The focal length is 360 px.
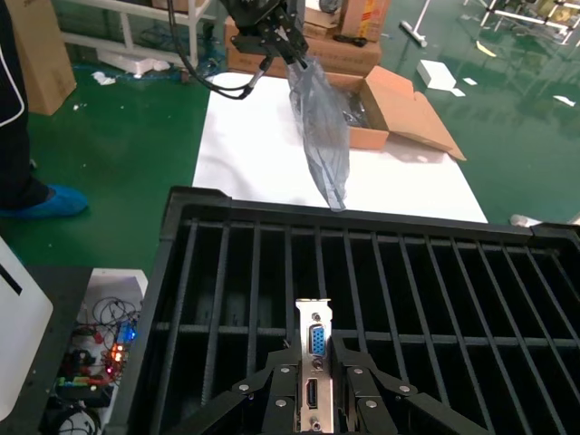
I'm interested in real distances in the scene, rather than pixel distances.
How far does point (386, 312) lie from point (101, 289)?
900mm

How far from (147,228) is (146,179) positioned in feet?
0.92

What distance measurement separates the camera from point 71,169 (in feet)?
5.09

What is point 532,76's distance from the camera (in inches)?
124.03

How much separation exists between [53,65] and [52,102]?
0.17 meters

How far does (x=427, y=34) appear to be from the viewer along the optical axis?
3.39 m

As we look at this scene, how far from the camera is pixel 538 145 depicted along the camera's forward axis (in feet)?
7.88

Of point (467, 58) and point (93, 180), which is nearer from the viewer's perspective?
point (93, 180)

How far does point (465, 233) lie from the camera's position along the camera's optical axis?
1.621 ft

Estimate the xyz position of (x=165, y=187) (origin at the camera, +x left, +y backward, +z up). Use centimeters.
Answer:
(56.2, -157.4, 14.5)

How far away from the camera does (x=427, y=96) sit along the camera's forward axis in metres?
2.59

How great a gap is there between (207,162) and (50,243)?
96.6 cm

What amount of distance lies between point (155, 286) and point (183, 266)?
2.03 inches

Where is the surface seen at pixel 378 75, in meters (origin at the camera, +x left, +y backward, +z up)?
(-0.234, -0.957, 0.390)

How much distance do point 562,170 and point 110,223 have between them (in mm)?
2603

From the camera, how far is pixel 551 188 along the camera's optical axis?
2.09 metres

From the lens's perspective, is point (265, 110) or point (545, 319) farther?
point (265, 110)

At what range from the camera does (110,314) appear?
103.6cm

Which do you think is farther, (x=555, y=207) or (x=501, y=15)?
(x=501, y=15)

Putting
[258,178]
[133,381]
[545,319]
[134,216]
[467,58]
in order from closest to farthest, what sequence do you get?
[133,381]
[545,319]
[258,178]
[134,216]
[467,58]

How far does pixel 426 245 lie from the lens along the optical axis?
1.590ft

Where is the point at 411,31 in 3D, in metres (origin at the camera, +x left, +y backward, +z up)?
(-1.123, -3.298, 1.766)

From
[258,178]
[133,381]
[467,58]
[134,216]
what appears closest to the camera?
[133,381]
